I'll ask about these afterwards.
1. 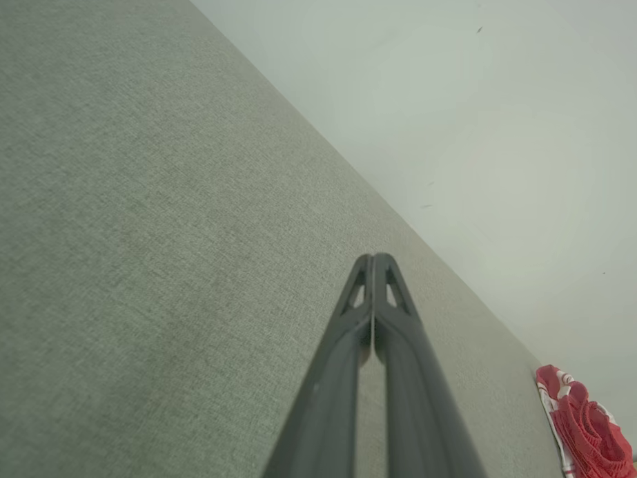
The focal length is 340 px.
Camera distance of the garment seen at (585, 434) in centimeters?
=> 41.7
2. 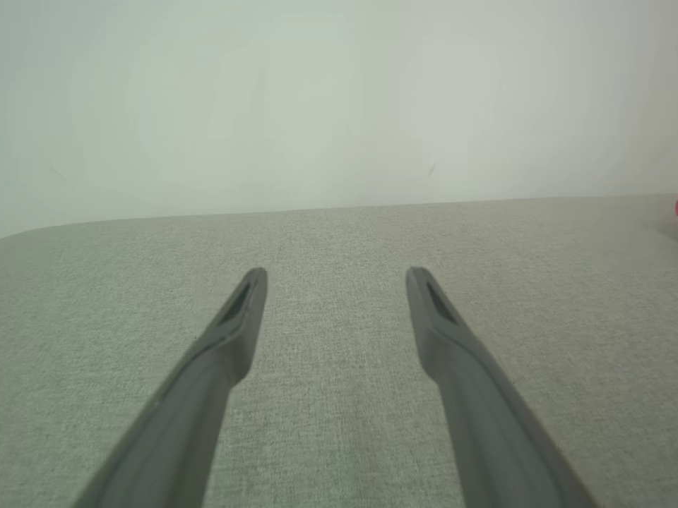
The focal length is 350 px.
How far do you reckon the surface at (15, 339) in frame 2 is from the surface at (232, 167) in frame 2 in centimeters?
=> 38.2
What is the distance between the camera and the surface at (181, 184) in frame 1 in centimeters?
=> 24.5
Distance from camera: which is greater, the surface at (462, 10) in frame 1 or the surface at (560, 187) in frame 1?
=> surface at (560, 187) in frame 1
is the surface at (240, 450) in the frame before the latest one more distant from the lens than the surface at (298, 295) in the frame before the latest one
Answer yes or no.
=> no
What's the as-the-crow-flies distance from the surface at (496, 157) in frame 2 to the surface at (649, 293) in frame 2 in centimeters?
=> 38.2
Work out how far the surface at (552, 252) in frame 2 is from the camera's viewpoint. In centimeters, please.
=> 31.9
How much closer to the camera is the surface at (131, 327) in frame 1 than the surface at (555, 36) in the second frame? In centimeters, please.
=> 34.1
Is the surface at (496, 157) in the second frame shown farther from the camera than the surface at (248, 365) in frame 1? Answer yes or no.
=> yes
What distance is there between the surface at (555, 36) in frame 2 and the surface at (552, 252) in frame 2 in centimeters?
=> 39.7
